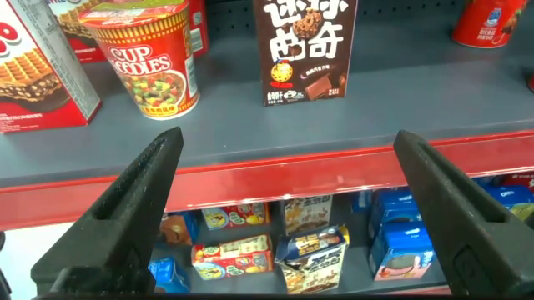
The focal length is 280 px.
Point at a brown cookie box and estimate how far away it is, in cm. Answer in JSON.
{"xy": [304, 27], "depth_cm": 24.8}
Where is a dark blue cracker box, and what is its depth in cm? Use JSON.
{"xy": [401, 257], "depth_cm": 48.9}
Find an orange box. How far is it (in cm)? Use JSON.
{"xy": [242, 257], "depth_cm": 51.8}
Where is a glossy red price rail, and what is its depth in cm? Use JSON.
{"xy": [271, 179], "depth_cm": 24.6}
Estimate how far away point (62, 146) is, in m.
0.28
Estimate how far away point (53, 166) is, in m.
0.25
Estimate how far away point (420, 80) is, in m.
0.33
